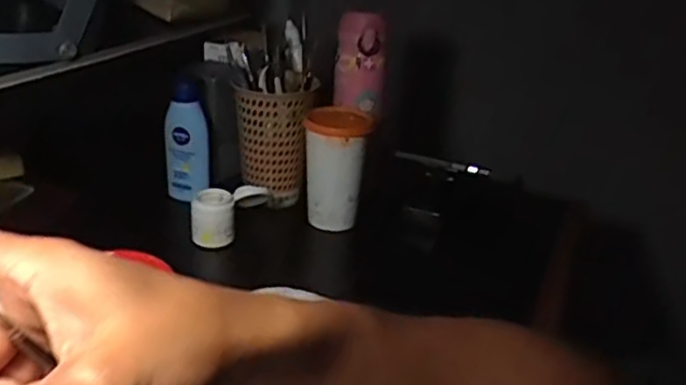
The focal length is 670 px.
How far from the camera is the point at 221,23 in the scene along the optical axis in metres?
0.83

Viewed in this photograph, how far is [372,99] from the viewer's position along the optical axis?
0.78 metres

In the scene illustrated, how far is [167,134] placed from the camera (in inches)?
30.31

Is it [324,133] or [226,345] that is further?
[324,133]

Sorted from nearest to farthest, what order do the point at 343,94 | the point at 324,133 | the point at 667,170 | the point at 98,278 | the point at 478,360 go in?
the point at 98,278, the point at 478,360, the point at 324,133, the point at 343,94, the point at 667,170

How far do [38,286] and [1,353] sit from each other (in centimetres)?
3.9

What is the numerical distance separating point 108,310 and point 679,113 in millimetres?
680

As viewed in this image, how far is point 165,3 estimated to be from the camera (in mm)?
823

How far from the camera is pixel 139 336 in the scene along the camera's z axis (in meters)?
0.23

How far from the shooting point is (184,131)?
758 millimetres

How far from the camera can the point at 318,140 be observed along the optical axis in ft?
2.32

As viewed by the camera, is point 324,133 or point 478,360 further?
point 324,133

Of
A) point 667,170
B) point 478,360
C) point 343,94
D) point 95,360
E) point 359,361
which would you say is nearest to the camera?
point 95,360

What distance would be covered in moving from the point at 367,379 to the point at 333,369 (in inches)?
0.76

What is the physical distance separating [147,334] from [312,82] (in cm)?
58.8

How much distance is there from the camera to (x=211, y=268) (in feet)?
3.02

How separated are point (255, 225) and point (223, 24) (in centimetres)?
25.0

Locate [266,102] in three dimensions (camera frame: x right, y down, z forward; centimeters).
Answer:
(-8.3, -9.7, 72.6)

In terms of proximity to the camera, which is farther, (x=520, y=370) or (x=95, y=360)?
(x=520, y=370)

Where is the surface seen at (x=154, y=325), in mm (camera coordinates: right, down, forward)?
(-66, 47, 236)

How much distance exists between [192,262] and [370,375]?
2.163ft

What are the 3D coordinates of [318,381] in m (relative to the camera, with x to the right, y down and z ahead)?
(-0.011, 0.081, 0.288)

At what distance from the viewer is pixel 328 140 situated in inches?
27.55
